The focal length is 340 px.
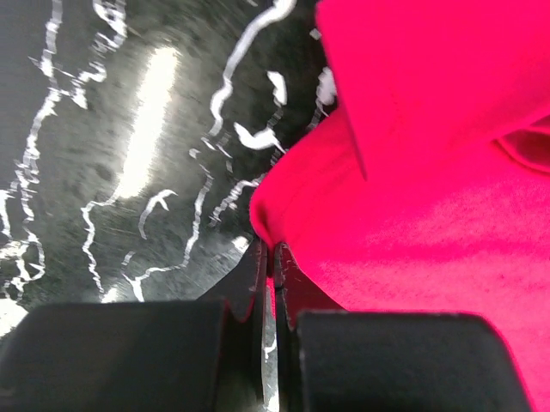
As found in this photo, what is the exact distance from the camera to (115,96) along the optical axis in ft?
0.403

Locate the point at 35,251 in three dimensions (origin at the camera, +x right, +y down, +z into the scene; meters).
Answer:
(-0.109, 0.019, 0.151)

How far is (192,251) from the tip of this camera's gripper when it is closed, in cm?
3.7

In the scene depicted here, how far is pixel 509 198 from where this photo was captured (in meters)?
0.147

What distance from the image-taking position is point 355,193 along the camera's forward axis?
0.144m

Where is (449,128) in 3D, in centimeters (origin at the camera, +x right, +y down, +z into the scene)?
(6.9, -3.2, 13.2)

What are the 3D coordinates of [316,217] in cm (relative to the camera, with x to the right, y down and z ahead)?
(1.8, 0.4, 14.7)

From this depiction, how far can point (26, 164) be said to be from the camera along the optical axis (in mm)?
133

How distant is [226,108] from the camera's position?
0.126 meters

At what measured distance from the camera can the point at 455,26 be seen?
4.53 inches

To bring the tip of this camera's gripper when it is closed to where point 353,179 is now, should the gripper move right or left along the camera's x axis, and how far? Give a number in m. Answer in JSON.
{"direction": "right", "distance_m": 0.034}

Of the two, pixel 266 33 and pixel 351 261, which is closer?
pixel 266 33

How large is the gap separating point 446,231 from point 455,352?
0.446ft

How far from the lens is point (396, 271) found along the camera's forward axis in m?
0.159

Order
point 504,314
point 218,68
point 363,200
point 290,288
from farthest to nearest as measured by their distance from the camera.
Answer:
point 504,314, point 363,200, point 218,68, point 290,288

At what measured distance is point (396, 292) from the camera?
163mm

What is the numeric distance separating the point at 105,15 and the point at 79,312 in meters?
0.115

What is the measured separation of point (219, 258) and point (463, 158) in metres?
0.114

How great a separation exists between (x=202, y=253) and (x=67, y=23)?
100 millimetres

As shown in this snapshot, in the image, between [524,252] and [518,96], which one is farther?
[524,252]

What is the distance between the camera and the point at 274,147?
133mm

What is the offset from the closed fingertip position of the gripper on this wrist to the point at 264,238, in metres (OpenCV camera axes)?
(-0.003, -0.007, -0.003)

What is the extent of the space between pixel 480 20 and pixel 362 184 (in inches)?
2.78

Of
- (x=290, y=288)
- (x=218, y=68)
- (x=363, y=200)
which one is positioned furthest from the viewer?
(x=363, y=200)

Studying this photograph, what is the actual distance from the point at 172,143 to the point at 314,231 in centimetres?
7.0

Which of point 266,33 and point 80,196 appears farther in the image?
point 80,196

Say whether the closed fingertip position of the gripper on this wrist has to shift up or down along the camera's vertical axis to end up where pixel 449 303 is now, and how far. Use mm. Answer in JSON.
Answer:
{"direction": "down", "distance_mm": 28}
